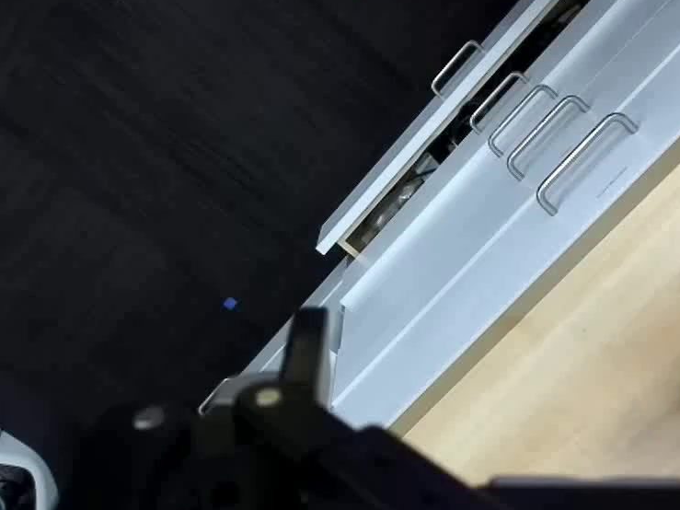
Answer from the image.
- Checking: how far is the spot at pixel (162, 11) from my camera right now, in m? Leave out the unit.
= 1.31
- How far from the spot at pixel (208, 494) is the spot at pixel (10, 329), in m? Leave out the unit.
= 1.61
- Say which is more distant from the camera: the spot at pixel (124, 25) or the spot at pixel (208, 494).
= spot at pixel (124, 25)
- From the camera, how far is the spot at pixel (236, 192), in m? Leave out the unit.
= 1.41
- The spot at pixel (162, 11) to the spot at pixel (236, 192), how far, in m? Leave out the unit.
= 0.37
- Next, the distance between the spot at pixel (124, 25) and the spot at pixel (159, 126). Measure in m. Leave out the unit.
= 0.20
